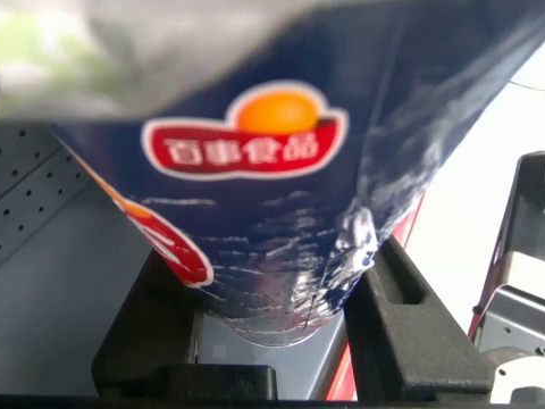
From the camera's viewpoint, the farther of point (26, 285) and point (8, 367) is point (26, 285).
Seen from the camera, of point (495, 299) and point (77, 263) the further one is point (495, 299).
Taking depth into account, point (495, 299) and point (53, 328) are 46.6 centimeters apart.
The distance from the camera to point (84, 337) is 28.2 centimeters.
The actual distance between point (26, 285) and point (77, 263) is close to 4.6 centimeters.
Along the camera's viewing axis, point (53, 328) is 28.5 centimeters out.
The depth of point (58, 205) is 35.4 centimeters.
Point (8, 367) lies at a distance from point (84, 337) of about 5.8 centimeters.
